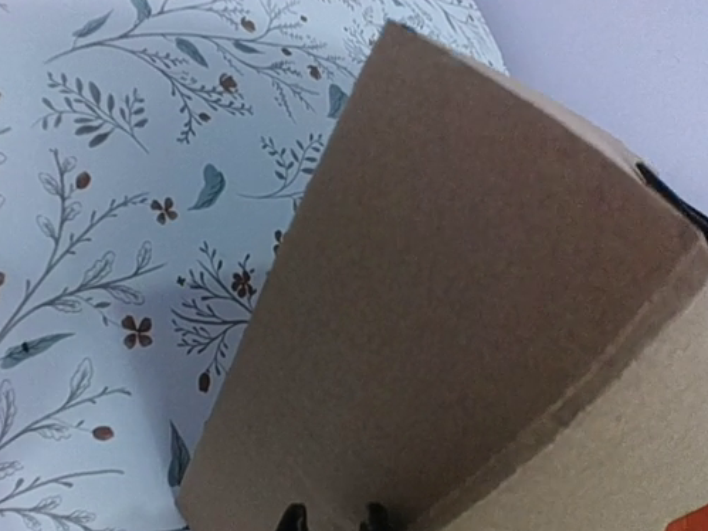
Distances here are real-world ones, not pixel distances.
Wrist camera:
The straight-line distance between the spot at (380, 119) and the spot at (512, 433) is 6 cm.
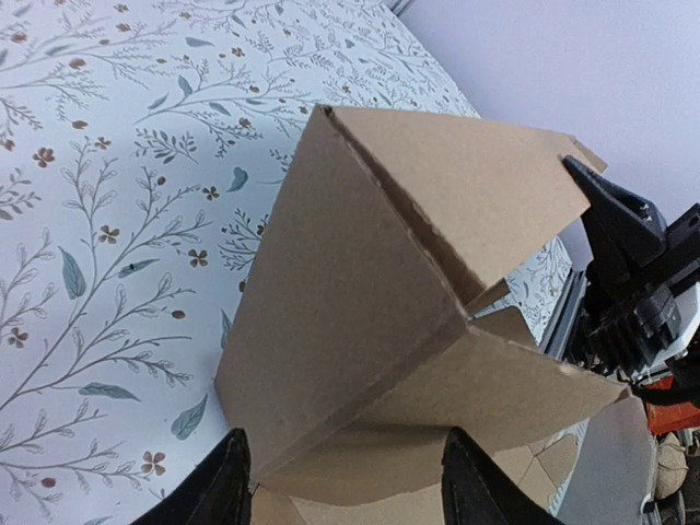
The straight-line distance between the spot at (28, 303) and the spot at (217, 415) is 13 cm.
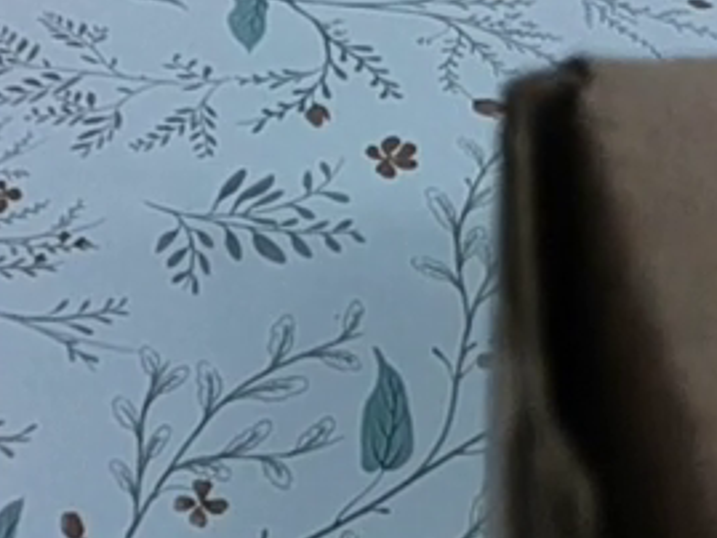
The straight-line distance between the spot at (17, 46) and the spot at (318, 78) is 12 cm.
